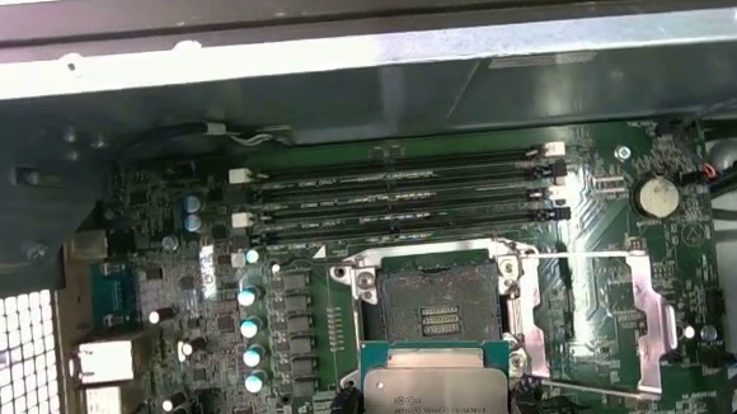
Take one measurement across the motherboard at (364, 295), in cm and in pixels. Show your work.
Actual size: about 30.5 cm
Edge pixels: (92, 297), (719, 293)
Apparent size = sqrt((719 - 92)^2 + (297 - 293)^2) = 627 px
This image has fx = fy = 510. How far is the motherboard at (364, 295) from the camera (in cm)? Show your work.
Depth = focal length * actual size / apparent size = 510 * 30.5 / 627 = 24.8 cm
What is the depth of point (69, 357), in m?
0.214
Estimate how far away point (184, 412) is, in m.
0.241
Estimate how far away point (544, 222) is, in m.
0.251
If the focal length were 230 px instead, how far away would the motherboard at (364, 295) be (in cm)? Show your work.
Depth = focal length * actual size / apparent size = 230 * 30.5 / 627 = 11.2 cm
